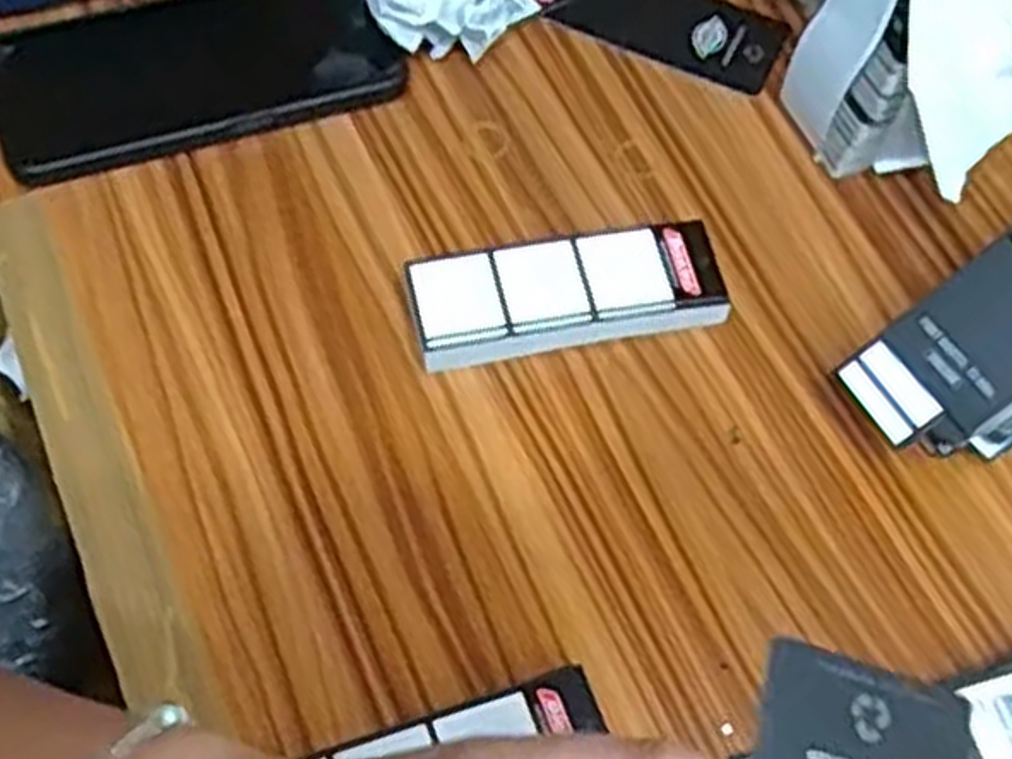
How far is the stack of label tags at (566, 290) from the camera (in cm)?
45.9
